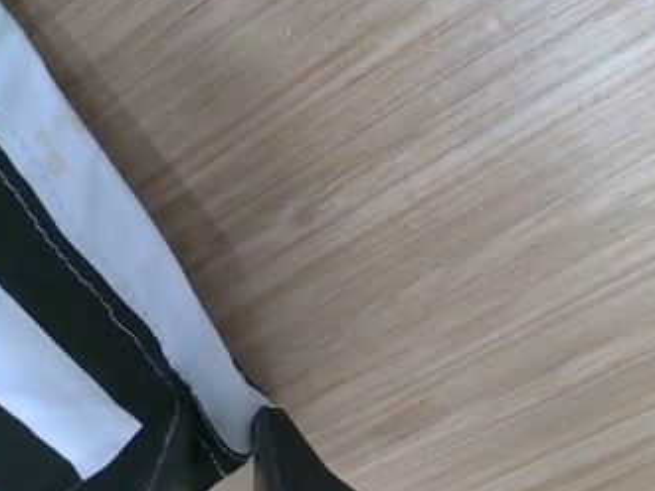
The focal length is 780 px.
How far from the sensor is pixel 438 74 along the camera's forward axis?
0.416 feet

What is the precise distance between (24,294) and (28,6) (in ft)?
0.154

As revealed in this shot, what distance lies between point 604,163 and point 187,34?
2.73 inches

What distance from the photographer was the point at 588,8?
0.124 meters

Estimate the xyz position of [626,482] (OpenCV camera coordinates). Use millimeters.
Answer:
(57, 46, 151)

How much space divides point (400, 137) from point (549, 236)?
3.0 centimetres

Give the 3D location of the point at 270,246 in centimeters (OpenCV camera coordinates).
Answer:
(-1.0, 0.0, 13.6)

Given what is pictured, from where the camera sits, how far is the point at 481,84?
12.7 cm

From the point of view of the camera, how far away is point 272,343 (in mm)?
142

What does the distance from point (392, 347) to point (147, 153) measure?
0.182 feet

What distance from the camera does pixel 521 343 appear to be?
142 millimetres

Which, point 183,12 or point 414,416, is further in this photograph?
point 414,416

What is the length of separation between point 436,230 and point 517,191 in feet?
0.047

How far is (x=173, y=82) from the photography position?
0.127m

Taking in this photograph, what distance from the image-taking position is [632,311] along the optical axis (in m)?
0.140

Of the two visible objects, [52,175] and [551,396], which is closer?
[52,175]

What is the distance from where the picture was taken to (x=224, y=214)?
0.438ft

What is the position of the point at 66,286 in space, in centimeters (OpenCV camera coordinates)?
(-4.5, 0.7, 13.0)

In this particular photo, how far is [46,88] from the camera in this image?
0.401ft

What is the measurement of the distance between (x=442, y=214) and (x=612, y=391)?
0.153 feet
